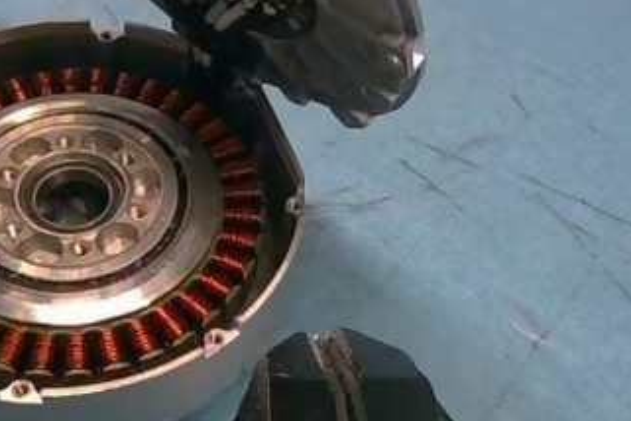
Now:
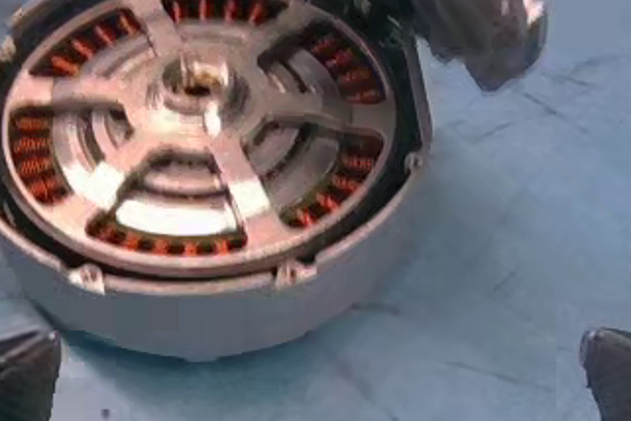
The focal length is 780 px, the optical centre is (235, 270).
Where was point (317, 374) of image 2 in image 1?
out of view
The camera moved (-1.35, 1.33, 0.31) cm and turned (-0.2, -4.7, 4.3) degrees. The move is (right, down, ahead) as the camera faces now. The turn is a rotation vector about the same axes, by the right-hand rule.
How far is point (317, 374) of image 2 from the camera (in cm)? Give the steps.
Same point in image 1: out of view, so can't triangulate
Depth by eye ≈ 16.1 cm
